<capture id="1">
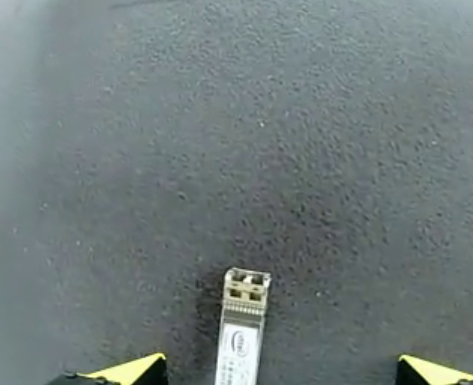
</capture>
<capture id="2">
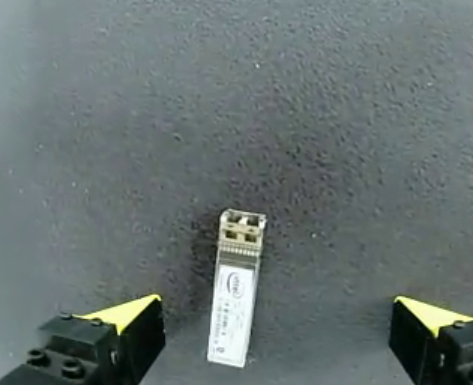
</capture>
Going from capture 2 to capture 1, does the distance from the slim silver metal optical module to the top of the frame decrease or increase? increase
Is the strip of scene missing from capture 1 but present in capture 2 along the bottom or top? bottom
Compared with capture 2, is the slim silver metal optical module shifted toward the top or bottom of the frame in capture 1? bottom
